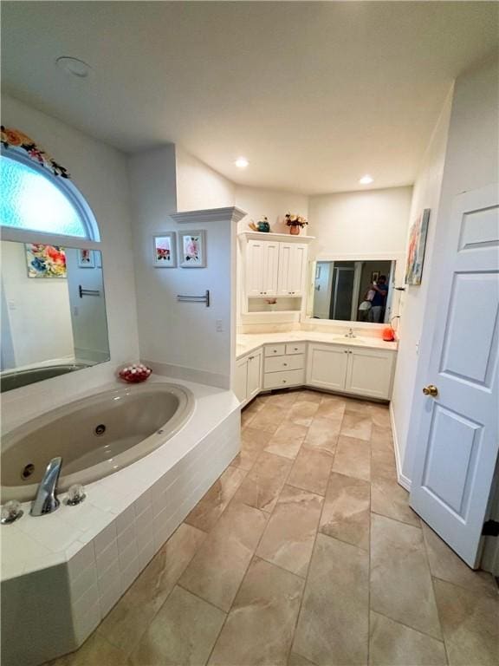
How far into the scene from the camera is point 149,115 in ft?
6.31

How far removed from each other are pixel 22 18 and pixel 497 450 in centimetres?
307

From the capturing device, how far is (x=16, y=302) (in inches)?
74.3

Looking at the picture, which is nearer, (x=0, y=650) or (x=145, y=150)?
(x=0, y=650)

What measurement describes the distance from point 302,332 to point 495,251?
2779mm

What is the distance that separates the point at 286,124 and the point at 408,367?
226 cm

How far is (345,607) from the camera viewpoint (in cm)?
129

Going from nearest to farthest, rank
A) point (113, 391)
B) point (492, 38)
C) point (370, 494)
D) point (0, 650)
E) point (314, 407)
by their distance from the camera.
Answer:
point (0, 650) < point (492, 38) < point (370, 494) < point (113, 391) < point (314, 407)

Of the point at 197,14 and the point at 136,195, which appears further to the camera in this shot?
the point at 136,195

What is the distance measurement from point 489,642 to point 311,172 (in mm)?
3656

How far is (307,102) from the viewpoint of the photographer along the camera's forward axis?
5.81ft

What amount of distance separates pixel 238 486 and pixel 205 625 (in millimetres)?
849

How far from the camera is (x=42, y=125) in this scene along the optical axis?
193 centimetres

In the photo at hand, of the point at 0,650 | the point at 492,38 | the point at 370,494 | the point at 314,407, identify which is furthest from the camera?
the point at 314,407

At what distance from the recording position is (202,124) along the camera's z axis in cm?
204

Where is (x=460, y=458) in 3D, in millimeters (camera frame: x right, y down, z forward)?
(1222, 725, 1514)

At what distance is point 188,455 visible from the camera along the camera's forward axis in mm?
1708

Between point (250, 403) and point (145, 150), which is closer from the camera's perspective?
point (145, 150)

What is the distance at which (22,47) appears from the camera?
135cm

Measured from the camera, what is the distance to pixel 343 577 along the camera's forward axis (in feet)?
4.64

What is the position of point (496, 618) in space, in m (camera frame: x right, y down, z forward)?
(1.19, 1.37, 1.26)

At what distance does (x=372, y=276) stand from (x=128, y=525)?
12.1ft

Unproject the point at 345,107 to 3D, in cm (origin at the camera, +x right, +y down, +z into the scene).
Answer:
(66, -157, 181)
